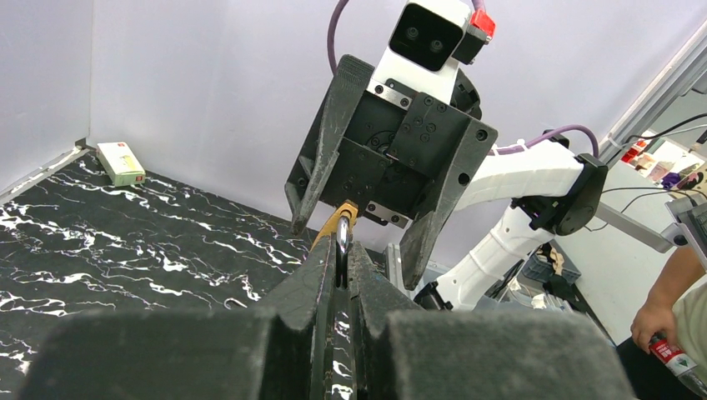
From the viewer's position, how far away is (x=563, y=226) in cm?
49.1

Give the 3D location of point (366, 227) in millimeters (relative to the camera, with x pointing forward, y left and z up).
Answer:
(897, -48, -61)

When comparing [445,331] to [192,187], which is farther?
[192,187]

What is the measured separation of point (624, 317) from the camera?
2.339 meters

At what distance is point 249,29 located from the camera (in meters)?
0.673

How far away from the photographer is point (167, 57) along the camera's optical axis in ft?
2.320

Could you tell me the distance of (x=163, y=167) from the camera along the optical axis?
0.832m

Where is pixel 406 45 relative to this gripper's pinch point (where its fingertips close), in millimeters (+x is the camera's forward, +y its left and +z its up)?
(99, -43, 127)

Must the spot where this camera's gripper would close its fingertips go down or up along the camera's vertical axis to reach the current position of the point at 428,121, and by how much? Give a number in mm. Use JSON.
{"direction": "up", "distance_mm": 74}

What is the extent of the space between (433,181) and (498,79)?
0.553 meters

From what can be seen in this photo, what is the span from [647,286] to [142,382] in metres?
3.028

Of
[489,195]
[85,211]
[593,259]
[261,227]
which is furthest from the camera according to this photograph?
[593,259]

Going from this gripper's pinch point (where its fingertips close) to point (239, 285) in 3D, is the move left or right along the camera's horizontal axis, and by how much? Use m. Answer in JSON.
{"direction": "left", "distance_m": 0.190}

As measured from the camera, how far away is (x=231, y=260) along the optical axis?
688 mm

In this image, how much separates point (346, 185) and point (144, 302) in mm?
456

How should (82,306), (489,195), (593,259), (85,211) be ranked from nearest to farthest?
1. (489,195)
2. (82,306)
3. (85,211)
4. (593,259)

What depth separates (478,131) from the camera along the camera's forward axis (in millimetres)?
238

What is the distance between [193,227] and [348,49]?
46.0 centimetres

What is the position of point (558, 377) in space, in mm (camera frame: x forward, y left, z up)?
(30, -18, -15)

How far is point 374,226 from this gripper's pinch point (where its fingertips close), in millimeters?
751

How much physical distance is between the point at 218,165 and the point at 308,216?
0.698 meters

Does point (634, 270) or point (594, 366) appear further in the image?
point (634, 270)

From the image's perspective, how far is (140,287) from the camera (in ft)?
1.871

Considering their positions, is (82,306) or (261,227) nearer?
(82,306)

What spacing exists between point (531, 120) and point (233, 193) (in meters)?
0.672

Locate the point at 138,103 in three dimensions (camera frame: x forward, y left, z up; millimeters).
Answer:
(762, 444, 212)

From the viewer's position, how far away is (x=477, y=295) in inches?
23.03
